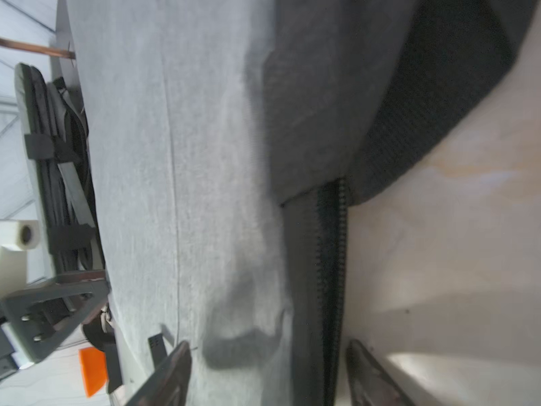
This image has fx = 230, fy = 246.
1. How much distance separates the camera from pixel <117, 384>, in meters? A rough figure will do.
Roughly 0.42 m
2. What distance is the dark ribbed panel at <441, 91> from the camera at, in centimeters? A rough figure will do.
Roughly 6 cm
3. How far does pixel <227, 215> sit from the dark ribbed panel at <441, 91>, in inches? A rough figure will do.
Roughly 3 in
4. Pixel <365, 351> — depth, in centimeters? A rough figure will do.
Roughly 8 cm
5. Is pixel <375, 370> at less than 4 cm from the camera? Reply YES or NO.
NO
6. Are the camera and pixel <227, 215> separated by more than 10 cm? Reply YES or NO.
NO
